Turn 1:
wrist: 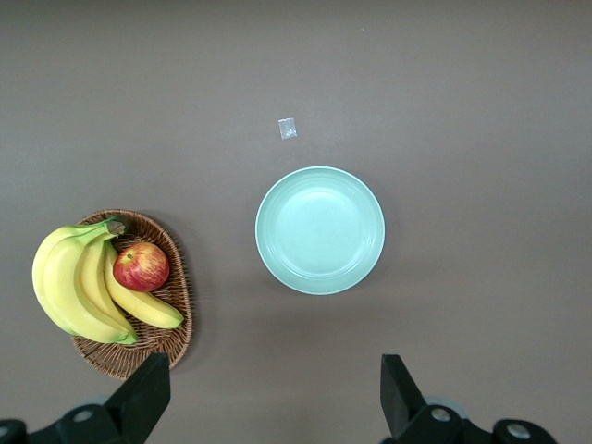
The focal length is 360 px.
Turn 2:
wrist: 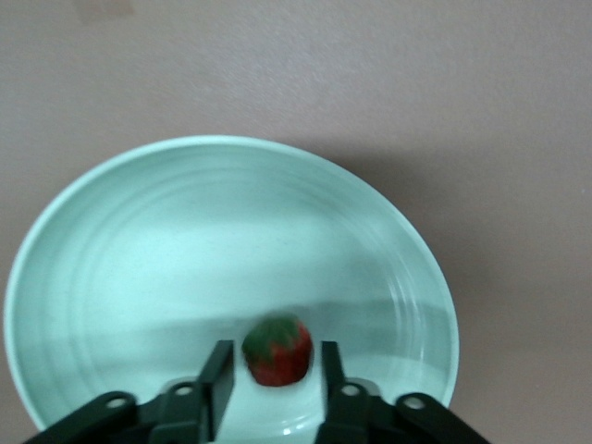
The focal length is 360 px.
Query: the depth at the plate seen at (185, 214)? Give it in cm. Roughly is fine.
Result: 16
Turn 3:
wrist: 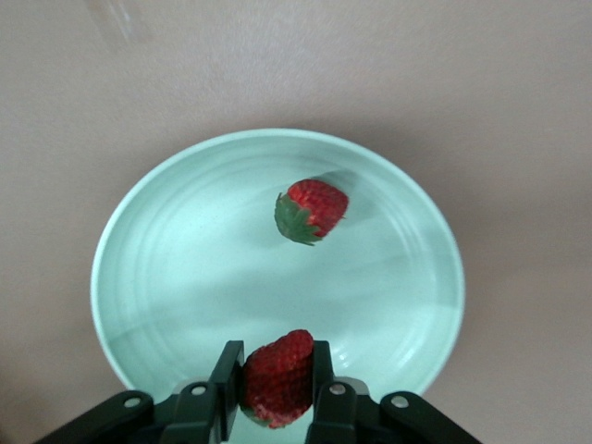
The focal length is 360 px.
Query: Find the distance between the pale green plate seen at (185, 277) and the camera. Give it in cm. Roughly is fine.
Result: 20
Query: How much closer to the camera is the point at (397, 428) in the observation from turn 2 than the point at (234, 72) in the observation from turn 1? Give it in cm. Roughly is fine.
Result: 45
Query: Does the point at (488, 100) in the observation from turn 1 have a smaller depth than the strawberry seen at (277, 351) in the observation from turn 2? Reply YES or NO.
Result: NO
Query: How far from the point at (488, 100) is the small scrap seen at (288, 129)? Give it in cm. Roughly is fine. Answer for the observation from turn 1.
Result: 31
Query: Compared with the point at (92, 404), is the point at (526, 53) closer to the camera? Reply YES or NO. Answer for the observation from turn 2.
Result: NO
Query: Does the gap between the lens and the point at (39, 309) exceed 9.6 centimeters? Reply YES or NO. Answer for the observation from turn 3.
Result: YES
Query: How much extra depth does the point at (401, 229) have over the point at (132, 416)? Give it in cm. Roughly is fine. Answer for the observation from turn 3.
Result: 9
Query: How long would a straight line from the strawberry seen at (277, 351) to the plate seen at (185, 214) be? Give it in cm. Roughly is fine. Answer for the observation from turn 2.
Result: 7
